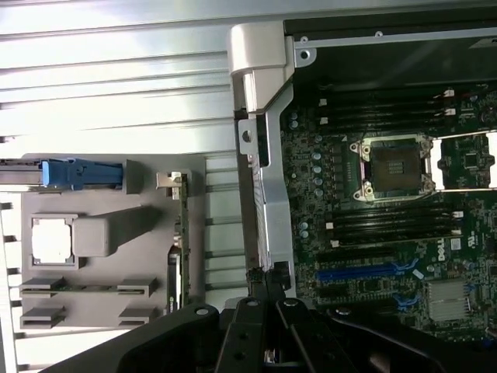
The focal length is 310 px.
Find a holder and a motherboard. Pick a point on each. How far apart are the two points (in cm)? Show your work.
Holder: at (101, 233), depth ≈ 22.3 cm
Motherboard: at (387, 233), depth ≈ 35.1 cm
Difference in the image plane ≈ 27.0 cm
Depth difference = 35.1 - 22.3 = 12.8 cm
Distance = sqrt(difference in the image plane^2 + depth difference^2) = sqrt(27.0^2 + 12.8^2) = 29.9 cm
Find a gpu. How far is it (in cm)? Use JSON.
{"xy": [179, 256], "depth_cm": 29.3}
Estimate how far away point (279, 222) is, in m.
0.201
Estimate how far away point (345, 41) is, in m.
0.200
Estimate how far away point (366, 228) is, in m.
0.350
